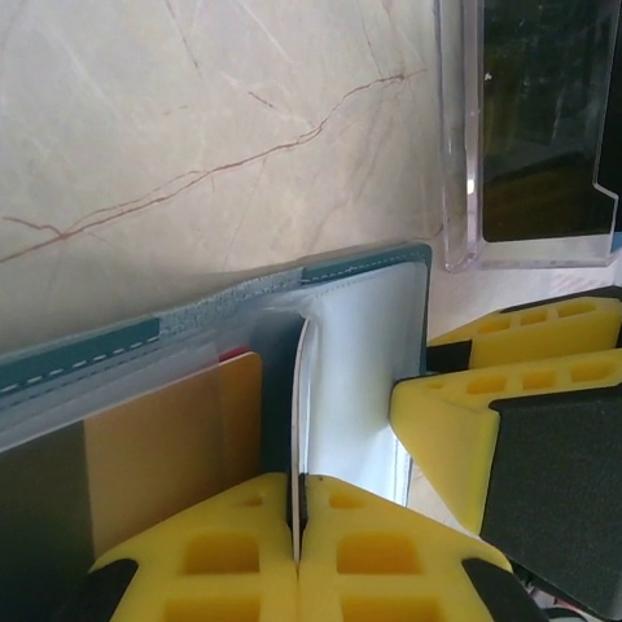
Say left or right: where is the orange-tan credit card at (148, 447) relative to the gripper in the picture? left
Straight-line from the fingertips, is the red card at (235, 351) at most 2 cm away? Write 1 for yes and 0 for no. 0
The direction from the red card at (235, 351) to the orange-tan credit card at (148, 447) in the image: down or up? down
